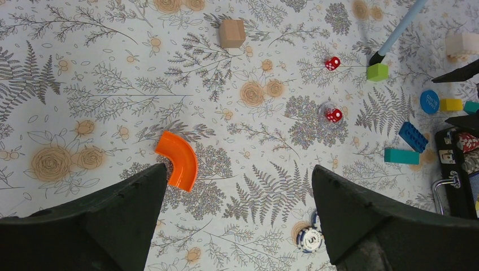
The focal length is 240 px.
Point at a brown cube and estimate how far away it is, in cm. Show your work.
Location: (231, 28)
Edge pixels: (232, 20), (232, 47)
Size in pixels = 47 − 20 = 27 px
Physical size ≈ 3.7 cm
Distance from the camera = focal length × physical size ÷ size in pixels = 240 × 3.7 ÷ 27 = 32.9 cm
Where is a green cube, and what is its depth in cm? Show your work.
Location: (378, 70)
Edge pixels: (377, 63), (377, 81)
Size in pixels = 81 − 63 = 18 px
Physical size ≈ 3.2 cm
Distance from the camera = focal length × physical size ÷ size in pixels = 240 × 3.2 ÷ 18 = 42.7 cm
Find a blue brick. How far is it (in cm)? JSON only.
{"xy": [409, 134], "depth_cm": 46.9}
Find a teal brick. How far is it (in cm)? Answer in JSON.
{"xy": [401, 156], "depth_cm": 45.9}
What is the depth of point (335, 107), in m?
0.428
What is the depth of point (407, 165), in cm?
47.7
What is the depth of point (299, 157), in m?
0.399
